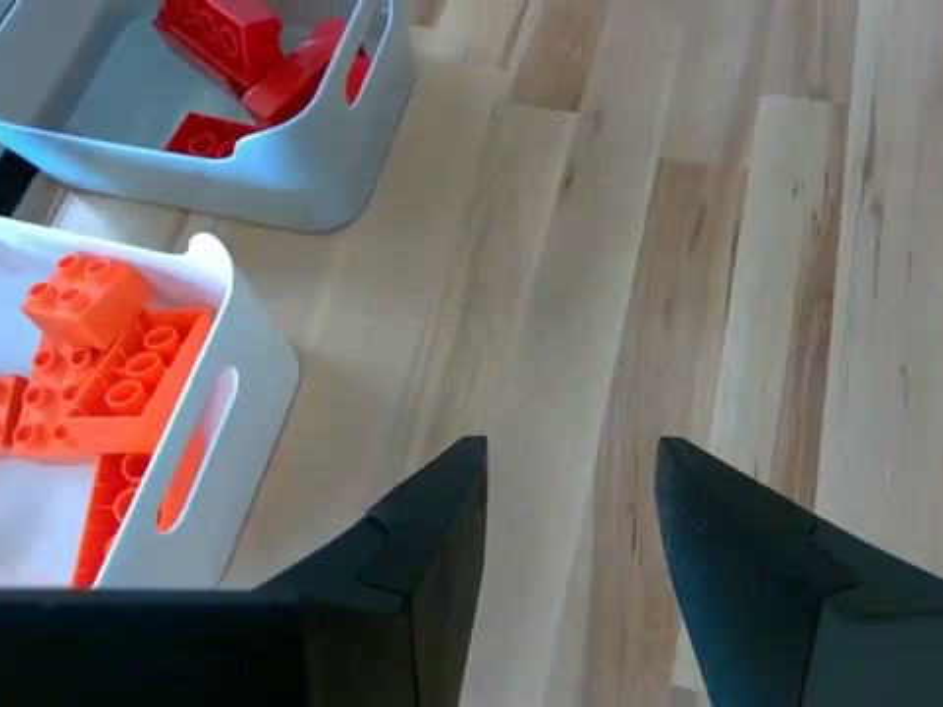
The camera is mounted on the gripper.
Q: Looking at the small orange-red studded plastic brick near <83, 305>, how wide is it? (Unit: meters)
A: About 0.04 meters.
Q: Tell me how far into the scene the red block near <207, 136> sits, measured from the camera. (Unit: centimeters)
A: Its depth is about 30 centimeters.
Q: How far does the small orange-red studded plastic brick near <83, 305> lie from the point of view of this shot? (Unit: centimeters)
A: The camera is 24 centimeters from the small orange-red studded plastic brick near <83, 305>.
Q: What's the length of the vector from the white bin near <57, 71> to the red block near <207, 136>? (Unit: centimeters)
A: approx 10 centimeters
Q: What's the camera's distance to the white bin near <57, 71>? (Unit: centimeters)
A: Estimated at 33 centimeters.
